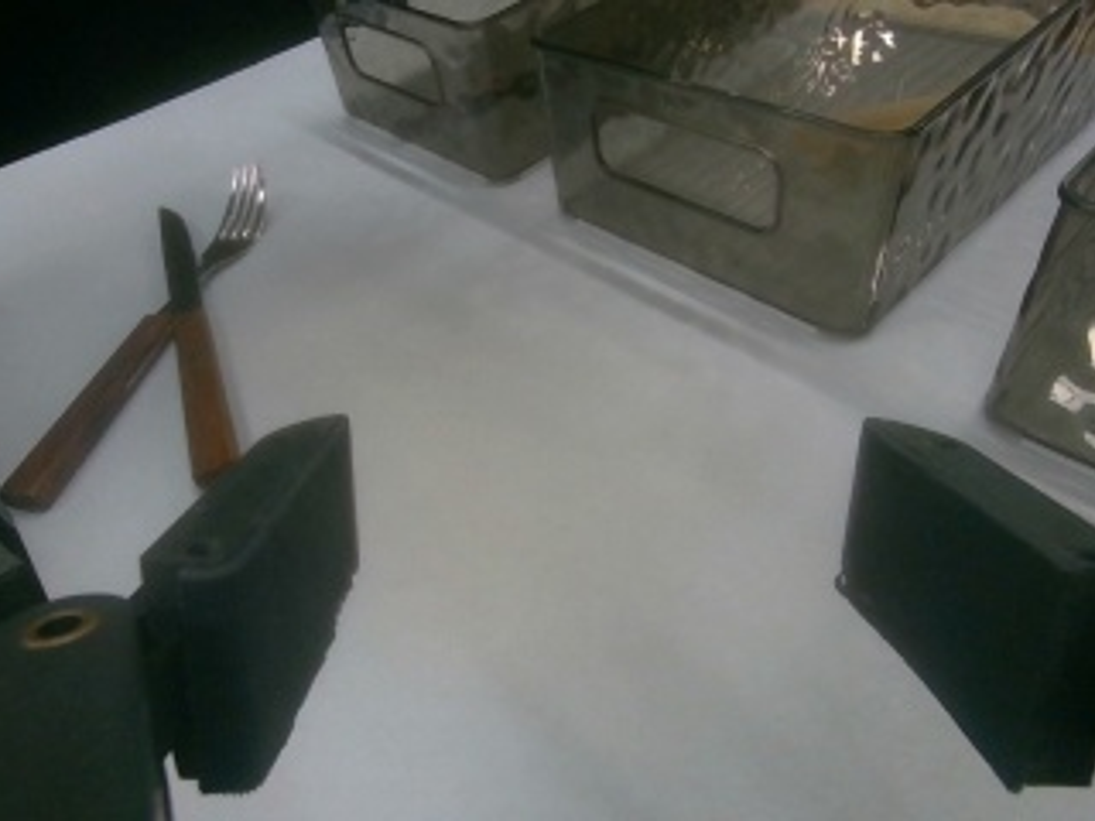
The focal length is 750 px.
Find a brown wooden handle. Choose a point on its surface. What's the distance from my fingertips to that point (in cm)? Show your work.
Where the fingertips would meet: at (591, 454), depth ≈ 11.2 cm
Brown wooden handle: at (32, 487), depth ≈ 25.3 cm
Forward = object depth - fingertip depth = 25.3 - 11.2 = 14.1 cm
Right of the fingertips ≈ -18.0 cm
Down from the fingertips ≈ 2.0 cm
Straight-line distance = sqrt(forward^2 + right^2 + down^2) = sqrt(14.1^2 + (-18.0)^2 + 2.0^2) = 23.0 cm
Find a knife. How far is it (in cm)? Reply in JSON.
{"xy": [203, 391], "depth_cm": 27.3}
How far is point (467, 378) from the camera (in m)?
0.271
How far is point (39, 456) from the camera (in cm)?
26.2
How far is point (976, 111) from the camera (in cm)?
22.5
